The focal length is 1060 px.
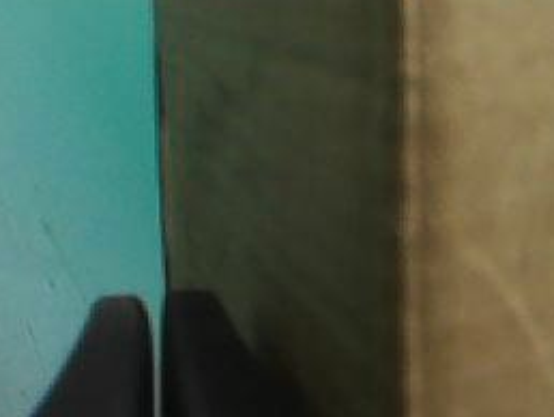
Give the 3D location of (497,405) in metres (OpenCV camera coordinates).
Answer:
(0.016, 0.014, 0.082)

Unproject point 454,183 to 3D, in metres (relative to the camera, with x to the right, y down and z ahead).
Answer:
(0.012, -0.002, 0.077)

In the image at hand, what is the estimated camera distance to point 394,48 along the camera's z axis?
7.4cm

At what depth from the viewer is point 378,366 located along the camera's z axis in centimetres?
8.2

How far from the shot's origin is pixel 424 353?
7.9 cm

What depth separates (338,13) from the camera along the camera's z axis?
81 millimetres

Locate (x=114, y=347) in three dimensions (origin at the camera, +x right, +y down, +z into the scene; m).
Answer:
(-0.015, 0.013, 0.102)

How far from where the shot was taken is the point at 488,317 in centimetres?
8.0

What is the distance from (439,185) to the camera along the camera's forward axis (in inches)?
3.00

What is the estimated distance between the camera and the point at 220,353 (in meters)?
0.102

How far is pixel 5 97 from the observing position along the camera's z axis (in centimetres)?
46.7

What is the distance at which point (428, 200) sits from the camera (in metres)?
0.076
